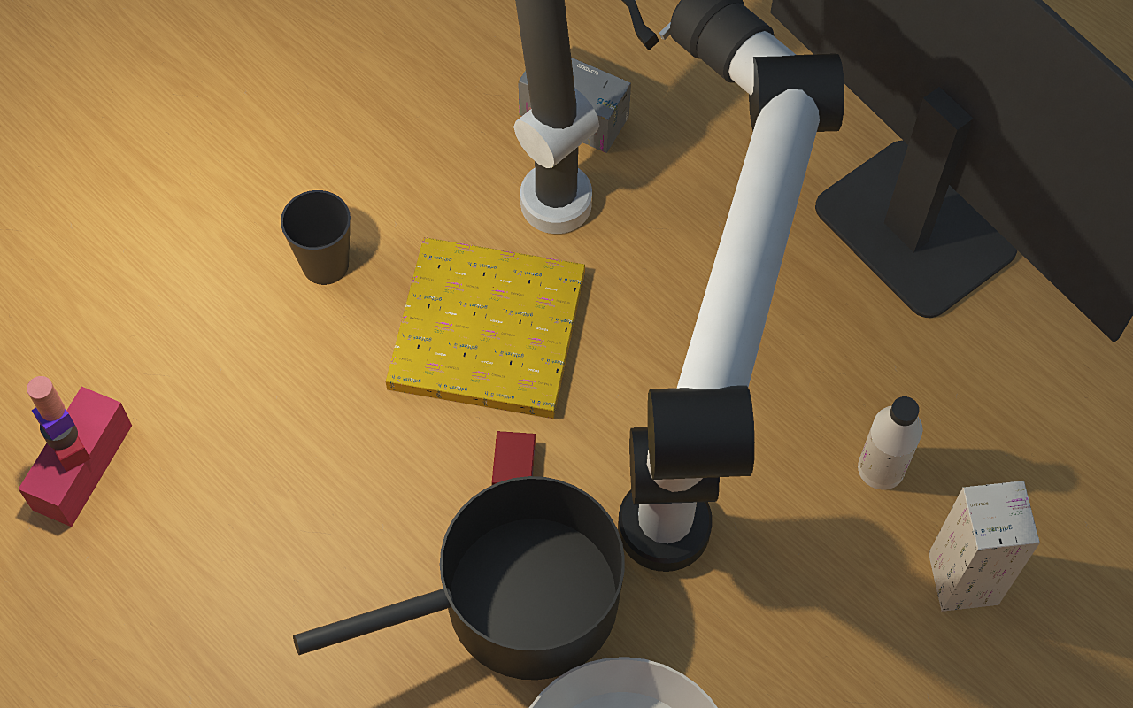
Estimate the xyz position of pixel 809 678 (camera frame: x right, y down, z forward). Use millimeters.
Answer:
(271, 361, 2010)

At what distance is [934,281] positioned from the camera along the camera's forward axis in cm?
223.1

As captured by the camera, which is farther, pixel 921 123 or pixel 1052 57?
pixel 921 123

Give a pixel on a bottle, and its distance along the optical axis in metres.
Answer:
(890, 444), 2.011 metres

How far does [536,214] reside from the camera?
224.4 centimetres

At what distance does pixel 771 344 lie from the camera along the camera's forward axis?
2201mm

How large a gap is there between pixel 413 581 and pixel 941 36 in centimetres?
84.7

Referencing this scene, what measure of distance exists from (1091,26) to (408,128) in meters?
0.927

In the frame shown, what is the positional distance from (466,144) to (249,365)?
1.340ft

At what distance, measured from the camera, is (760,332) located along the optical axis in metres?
1.697

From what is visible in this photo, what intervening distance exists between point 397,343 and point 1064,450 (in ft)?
2.637

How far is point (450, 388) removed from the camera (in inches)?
84.40

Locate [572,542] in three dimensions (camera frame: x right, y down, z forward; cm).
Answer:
(0.7, 21.7, 207.7)

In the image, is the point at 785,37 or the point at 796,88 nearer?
the point at 796,88

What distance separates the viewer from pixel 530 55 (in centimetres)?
199.8

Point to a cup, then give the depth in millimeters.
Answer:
(319, 228), 2228 millimeters

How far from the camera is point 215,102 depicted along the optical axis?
2358 millimetres

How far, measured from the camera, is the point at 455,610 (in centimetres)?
192.3

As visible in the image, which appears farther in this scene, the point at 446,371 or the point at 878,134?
the point at 878,134
